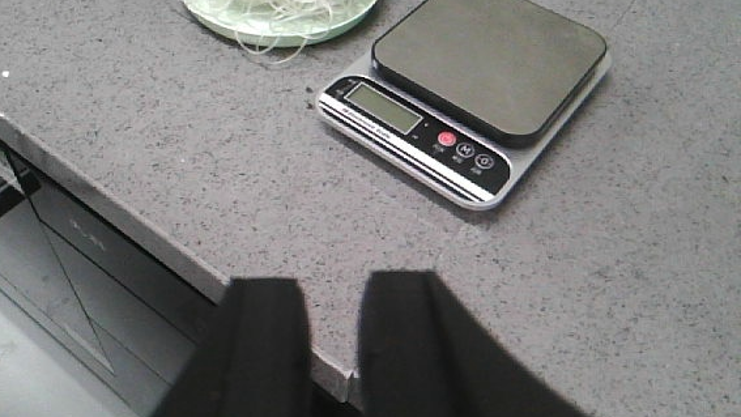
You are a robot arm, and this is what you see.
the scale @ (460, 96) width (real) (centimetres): 14.1
